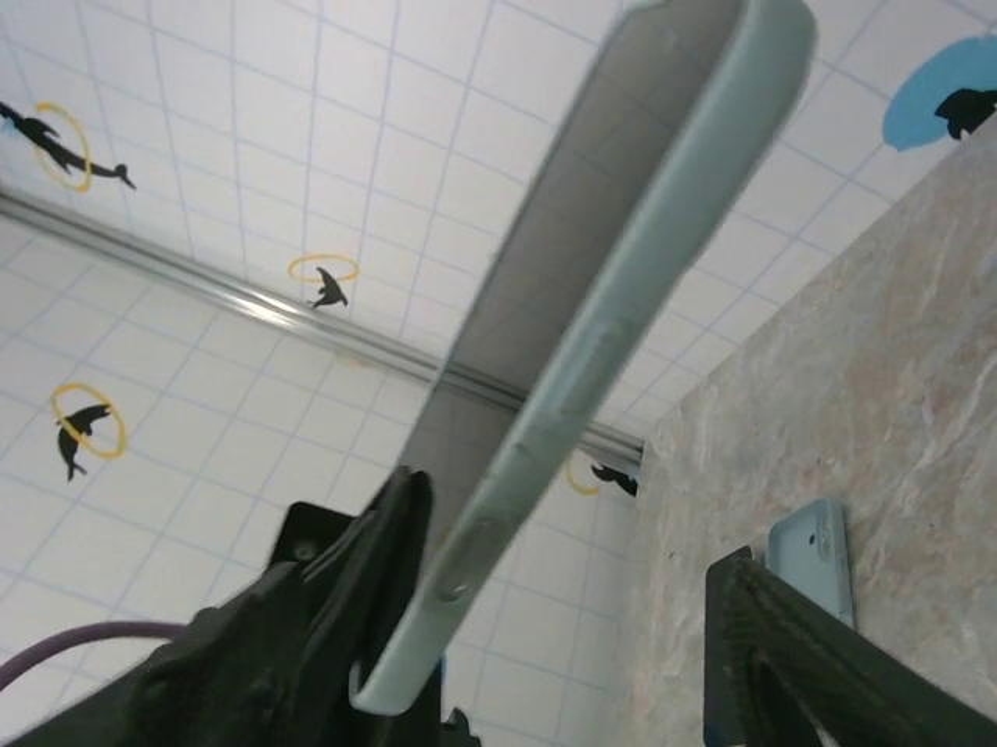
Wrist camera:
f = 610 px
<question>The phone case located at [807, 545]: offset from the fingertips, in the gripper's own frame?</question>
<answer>216 mm to the right, 234 mm down, 276 mm forward</answer>
